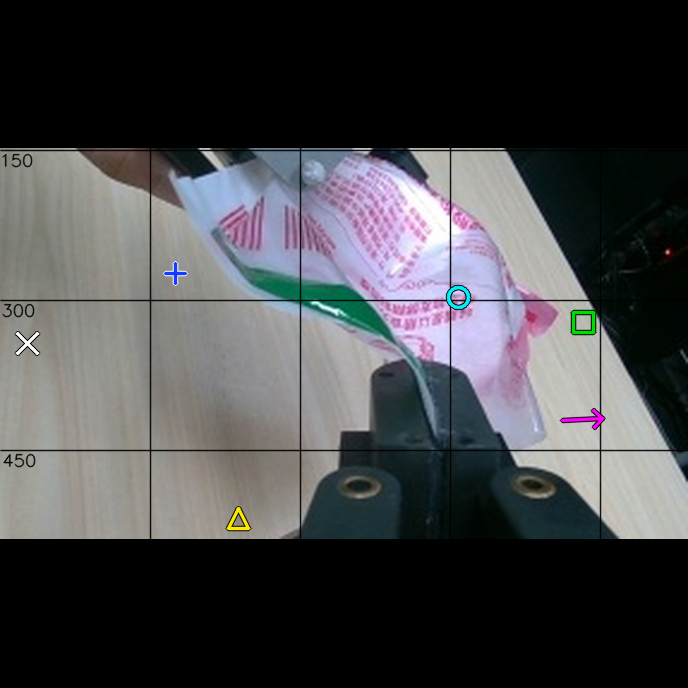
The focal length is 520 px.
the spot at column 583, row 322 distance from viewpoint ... 21.5 inches
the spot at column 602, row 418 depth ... 18.4 inches
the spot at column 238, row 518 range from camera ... 9.9 inches
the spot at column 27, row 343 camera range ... 9.8 inches
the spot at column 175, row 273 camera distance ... 12.3 inches
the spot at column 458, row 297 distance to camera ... 5.8 inches
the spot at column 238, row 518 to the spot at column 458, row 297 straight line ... 6.5 inches
